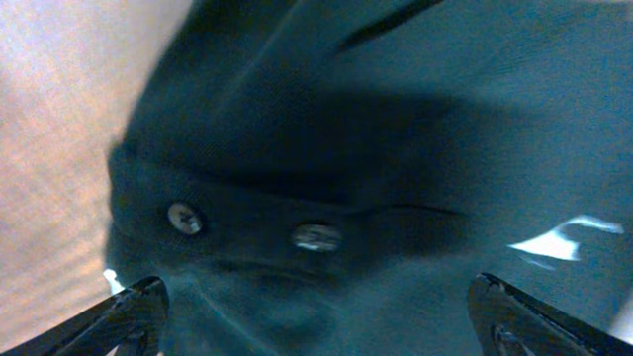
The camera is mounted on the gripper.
What is the distance between the camera and the point at (229, 222), in inches?
Answer:
approx. 6.5 in
Guess how far the point at (613, 214) is from the lens. (Unit: inches)
Answer:
approx. 6.2 in
Estimate depth: the point at (569, 24). (Unit: inches)
Answer:
approx. 5.8 in
